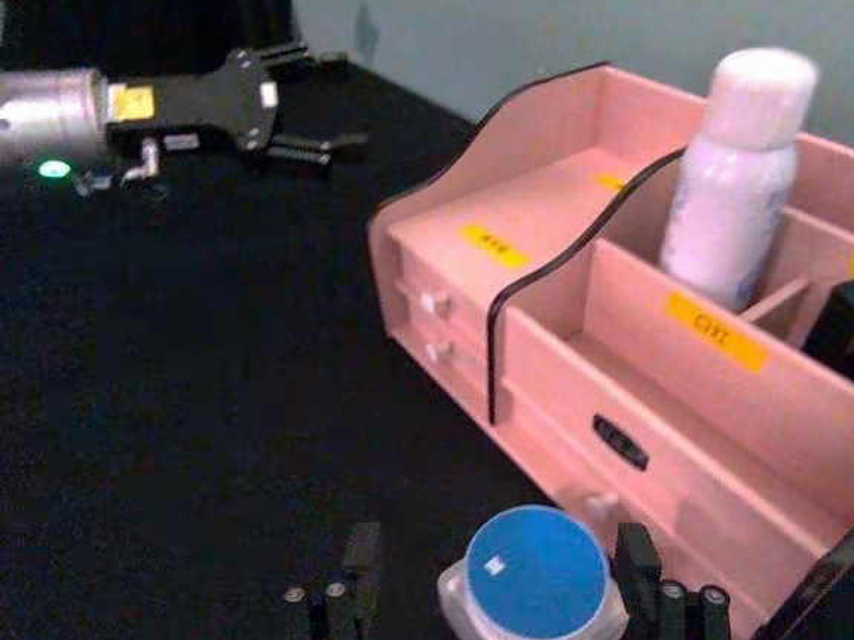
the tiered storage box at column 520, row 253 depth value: 32.0 cm
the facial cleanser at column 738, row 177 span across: 4.2 cm
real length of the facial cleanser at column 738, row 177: 9.6 cm
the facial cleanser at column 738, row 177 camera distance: 22.6 cm
